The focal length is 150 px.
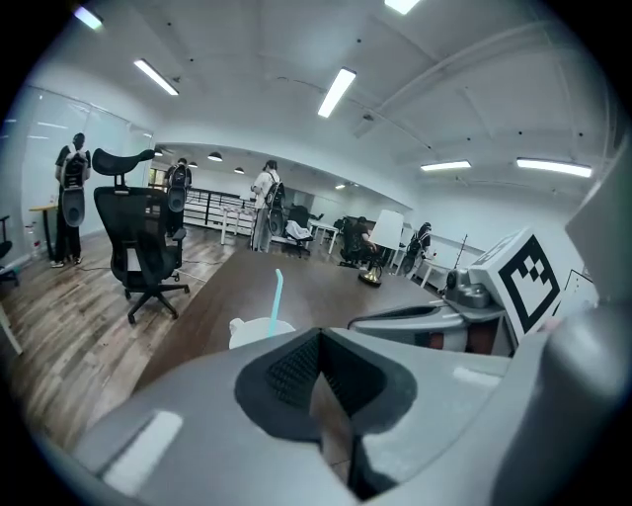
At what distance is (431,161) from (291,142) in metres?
3.418

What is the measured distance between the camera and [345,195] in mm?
5107

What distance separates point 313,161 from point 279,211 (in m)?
1.840

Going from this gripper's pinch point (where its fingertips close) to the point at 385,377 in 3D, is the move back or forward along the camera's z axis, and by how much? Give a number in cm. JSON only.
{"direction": "back", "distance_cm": 5.6}

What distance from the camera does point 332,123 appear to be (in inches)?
114.15

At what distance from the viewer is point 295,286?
1.727 feet

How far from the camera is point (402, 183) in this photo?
3.772 metres

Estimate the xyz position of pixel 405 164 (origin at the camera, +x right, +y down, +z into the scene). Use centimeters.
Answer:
(243.8, -252.1, 342.4)

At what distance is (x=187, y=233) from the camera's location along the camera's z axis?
8.178ft

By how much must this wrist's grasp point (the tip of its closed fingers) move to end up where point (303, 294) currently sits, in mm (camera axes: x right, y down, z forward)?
(-54, 77, 379)

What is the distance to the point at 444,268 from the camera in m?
2.685

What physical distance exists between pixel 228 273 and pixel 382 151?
458.2 centimetres

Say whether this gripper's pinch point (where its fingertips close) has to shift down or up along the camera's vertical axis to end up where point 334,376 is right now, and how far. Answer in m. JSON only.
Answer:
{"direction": "down", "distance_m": 0.029}

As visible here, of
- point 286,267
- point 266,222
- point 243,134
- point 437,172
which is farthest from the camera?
point 437,172

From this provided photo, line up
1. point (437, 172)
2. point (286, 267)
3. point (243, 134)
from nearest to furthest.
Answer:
point (286, 267) < point (243, 134) < point (437, 172)

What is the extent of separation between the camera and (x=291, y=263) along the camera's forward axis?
721 millimetres

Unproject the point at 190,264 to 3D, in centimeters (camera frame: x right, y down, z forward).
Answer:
(-166.4, 11.9, 160.6)

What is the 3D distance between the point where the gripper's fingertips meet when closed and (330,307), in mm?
362

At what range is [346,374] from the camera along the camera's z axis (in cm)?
7.6

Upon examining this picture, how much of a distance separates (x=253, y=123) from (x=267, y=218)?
2.542 m

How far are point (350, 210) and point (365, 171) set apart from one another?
1903mm

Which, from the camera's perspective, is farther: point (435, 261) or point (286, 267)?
point (435, 261)

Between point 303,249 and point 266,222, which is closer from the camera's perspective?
point 266,222

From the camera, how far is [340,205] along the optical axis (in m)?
5.190

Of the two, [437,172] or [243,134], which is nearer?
[243,134]

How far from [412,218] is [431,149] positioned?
7.021ft

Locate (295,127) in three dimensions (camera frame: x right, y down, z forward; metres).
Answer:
(-0.501, -2.947, 2.823)
